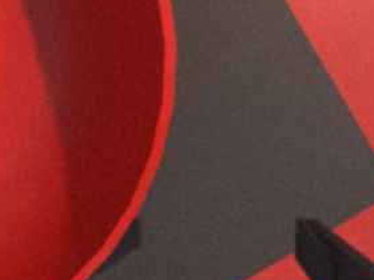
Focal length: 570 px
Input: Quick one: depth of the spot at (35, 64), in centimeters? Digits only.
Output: 19.4
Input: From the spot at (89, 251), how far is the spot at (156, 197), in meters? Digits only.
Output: 0.054
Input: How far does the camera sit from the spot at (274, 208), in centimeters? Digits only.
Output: 22.7
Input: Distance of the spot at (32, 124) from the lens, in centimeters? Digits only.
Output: 19.7
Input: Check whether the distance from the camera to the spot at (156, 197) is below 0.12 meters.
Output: no
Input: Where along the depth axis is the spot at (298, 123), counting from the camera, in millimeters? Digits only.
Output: 219
